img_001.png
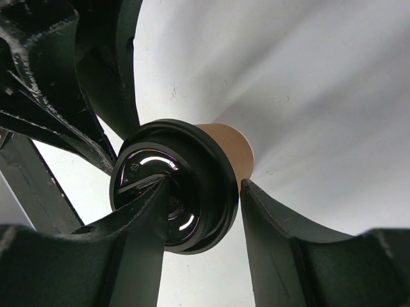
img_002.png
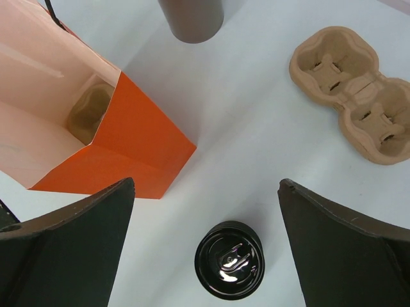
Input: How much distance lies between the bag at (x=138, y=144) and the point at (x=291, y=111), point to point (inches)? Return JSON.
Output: {"value_in": 11.0}
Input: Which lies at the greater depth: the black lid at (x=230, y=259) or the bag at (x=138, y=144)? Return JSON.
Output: {"value": "black lid"}
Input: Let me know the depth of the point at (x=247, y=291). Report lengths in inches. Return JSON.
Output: {"value_in": 12.2}
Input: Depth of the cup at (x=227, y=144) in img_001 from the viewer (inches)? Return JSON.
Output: {"value_in": 6.9}
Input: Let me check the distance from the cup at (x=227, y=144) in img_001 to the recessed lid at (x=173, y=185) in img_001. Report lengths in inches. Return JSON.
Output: {"value_in": 2.0}
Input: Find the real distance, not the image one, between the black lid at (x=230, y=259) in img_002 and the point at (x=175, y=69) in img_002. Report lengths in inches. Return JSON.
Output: {"value_in": 13.3}
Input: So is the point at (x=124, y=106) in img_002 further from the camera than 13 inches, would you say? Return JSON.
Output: {"value": false}
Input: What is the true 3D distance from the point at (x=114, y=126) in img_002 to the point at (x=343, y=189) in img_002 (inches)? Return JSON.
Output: {"value_in": 13.6}
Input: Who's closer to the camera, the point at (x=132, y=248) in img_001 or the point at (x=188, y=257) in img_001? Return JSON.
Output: {"value": "point at (x=132, y=248) in img_001"}
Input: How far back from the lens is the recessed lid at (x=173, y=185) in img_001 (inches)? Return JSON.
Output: {"value_in": 5.8}
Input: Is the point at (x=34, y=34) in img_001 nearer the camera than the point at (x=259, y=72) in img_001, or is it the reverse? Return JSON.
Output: {"value": "point at (x=34, y=34) in img_001"}
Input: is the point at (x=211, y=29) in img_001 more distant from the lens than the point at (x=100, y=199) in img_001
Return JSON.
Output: {"value": false}
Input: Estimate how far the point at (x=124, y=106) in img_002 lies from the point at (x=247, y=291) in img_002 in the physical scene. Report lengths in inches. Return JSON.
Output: {"value_in": 10.5}
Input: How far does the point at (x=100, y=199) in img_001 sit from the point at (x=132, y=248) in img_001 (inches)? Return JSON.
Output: {"value_in": 11.8}
